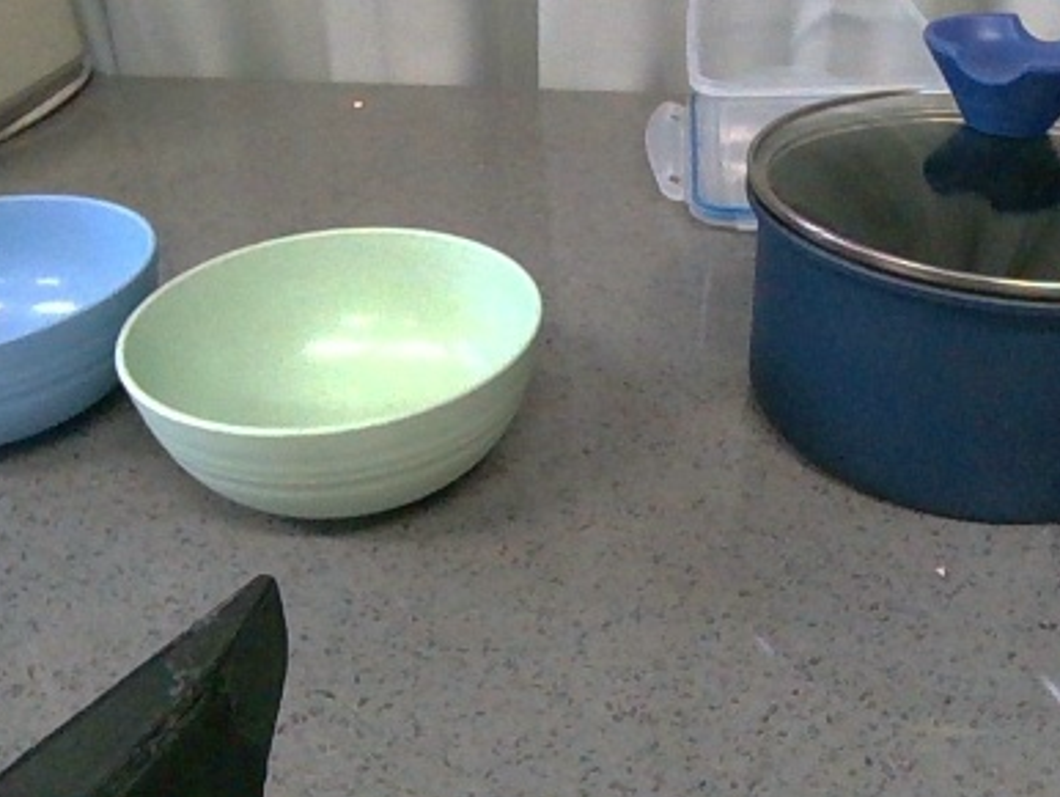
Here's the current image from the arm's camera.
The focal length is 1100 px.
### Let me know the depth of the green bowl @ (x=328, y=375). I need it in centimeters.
40.7 cm

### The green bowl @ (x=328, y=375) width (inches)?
4.8 in

